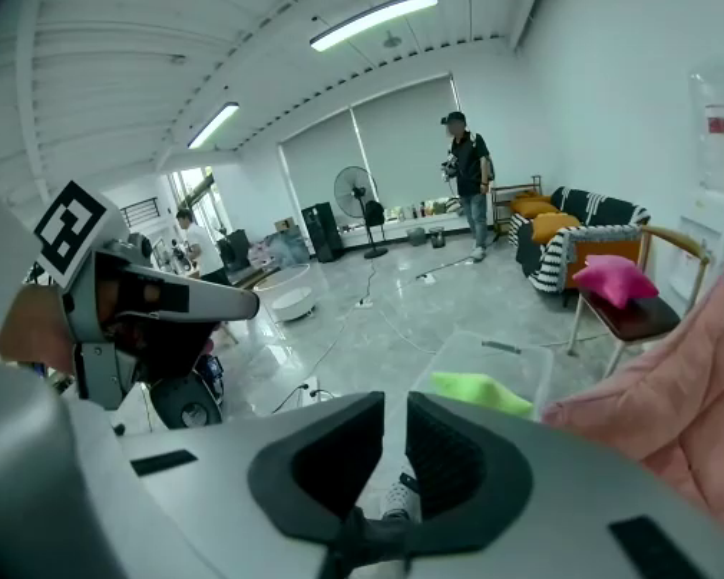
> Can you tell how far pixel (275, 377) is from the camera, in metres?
From the lens, pixel (275, 377) is about 1.473 m away.
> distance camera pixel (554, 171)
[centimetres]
Seen from the camera, pixel (554, 171) lies at a depth of 179.9 cm.
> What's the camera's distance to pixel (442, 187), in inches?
Pixel (442, 187) appears at a camera distance of 123.6 in.
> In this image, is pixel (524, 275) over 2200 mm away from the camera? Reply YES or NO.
NO.
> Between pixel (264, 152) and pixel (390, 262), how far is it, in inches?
As the crow flies, pixel (390, 262) to pixel (264, 152) is 142.6 in.
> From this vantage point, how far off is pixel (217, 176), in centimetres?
In this image, the depth of pixel (217, 176) is roughly 476.2 cm.
